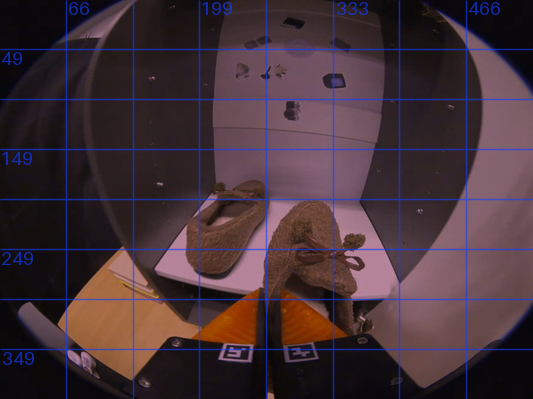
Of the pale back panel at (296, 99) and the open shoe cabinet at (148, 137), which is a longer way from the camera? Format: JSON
{"value": "pale back panel"}
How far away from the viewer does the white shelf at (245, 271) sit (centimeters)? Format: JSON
{"value_cm": 24.3}
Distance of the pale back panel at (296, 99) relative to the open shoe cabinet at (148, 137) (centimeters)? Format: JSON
{"value_cm": 27.5}
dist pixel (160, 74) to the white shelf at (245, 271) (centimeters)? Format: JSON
{"value_cm": 31.7}
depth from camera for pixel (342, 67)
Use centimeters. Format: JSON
{"value_cm": 28.8}
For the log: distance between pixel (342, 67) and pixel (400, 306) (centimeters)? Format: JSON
{"value_cm": 45.7}
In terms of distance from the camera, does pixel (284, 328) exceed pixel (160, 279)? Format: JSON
{"value": false}
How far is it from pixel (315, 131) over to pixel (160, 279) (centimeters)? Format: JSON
{"value_cm": 40.5}
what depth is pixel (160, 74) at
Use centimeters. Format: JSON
{"value_cm": 18.5}
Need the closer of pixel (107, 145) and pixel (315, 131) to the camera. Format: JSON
{"value": "pixel (107, 145)"}
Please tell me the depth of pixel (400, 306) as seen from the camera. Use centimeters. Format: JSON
{"value_cm": 17.2}
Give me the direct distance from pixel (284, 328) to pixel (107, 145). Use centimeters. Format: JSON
{"value_cm": 22.4}
